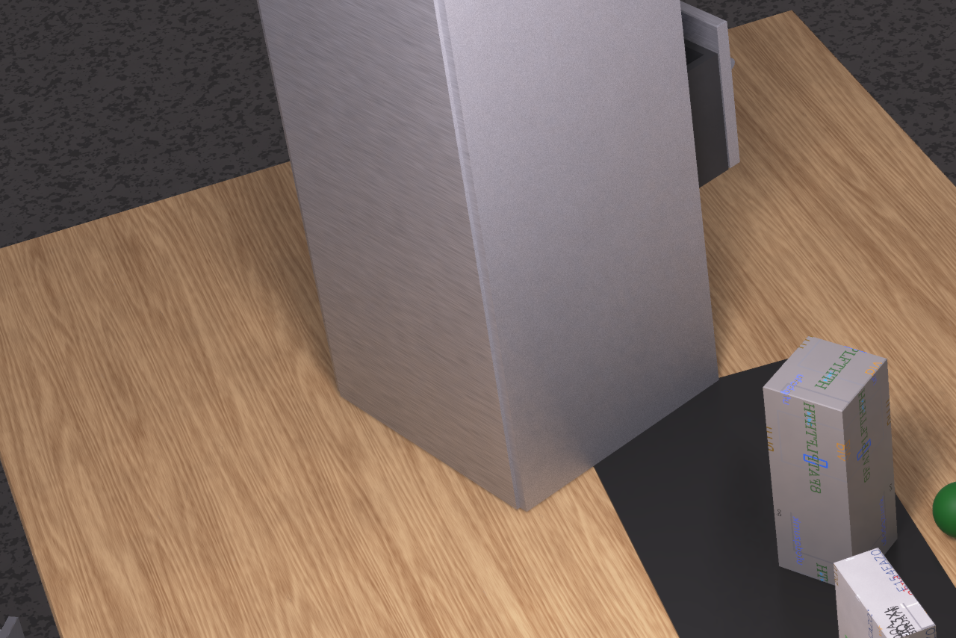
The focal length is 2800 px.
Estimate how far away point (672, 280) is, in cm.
237.5
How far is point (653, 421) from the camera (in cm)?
243.3
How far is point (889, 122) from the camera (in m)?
2.764
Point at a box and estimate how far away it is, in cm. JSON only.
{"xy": [830, 456], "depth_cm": 215.9}
